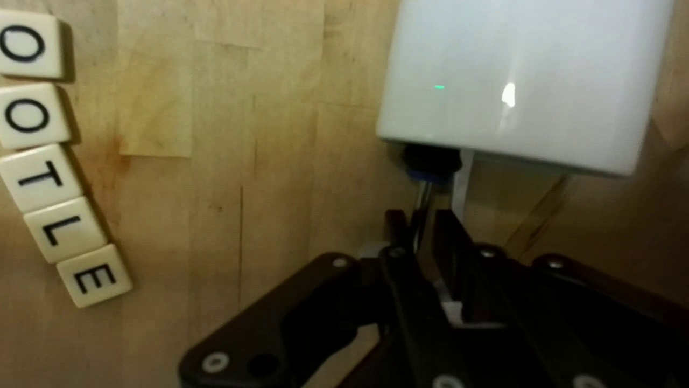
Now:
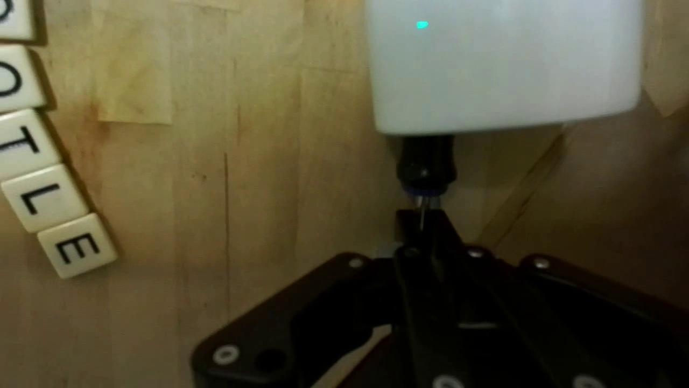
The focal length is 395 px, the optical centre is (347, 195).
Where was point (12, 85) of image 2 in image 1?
[40, 121]
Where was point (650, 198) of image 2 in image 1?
[658, 231]
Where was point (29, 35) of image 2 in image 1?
[58, 73]
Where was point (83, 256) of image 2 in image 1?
[99, 286]
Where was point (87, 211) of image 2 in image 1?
[105, 242]
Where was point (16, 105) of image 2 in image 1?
[42, 141]
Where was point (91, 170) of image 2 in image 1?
[111, 202]
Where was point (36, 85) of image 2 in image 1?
[63, 121]
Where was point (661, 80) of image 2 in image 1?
[671, 114]
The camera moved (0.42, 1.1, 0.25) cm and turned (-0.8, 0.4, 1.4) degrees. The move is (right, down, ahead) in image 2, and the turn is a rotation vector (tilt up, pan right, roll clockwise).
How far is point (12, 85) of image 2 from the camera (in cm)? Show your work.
Match in image 1: (40, 121)
Lens distortion: small
Corrected for the turn = (40, 121) rotated by (0.8, -0.4, -1.4) degrees = (33, 122)
Parallax in y = 122 - 85 = 37 px
Pixels from centre = 122 - 195 = -73 px
Depth = (focal length × move down - pixels from centre × move ahead) / parallax = (395 × 1.1 - (-73) × 0.25) / 37 = (434.5 - (-18.25)) / 37 = 452.75 / 37 = 12.2 cm
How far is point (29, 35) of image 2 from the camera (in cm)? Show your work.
Match in image 1: (58, 73)
Lens distortion: small
Corrected for the turn = (58, 73) rotated by (0.8, -0.4, -1.4) degrees = (49, 73)
Parallax in y = 73 - 35 = 38 px
Pixels from centre = 73 - 195 = -122 px
Depth = (focal length × move down - pixels from centre × move ahead) / parallax = (395 × 1.1 - (-122) × 0.25) / 38 = (434.5 - (-30.5)) / 38 = 465 / 38 = 12.2 cm
